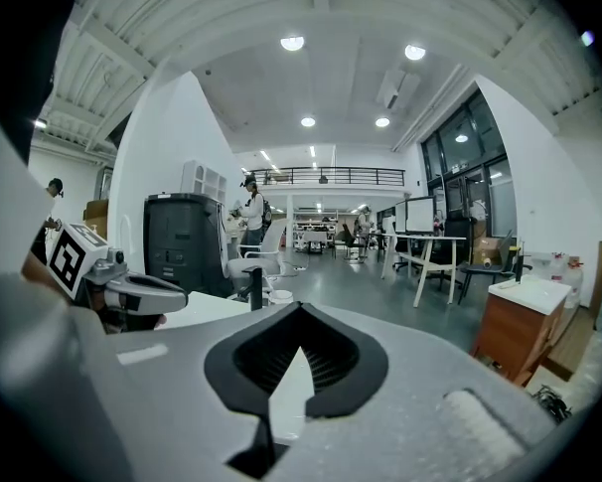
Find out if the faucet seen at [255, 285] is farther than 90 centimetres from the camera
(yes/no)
No.
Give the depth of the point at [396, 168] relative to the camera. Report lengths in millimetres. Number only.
5535
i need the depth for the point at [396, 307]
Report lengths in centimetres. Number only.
134.5
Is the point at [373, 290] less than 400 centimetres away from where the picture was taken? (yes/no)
Yes.
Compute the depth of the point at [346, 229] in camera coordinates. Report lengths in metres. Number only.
3.625
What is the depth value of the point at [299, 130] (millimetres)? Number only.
5433
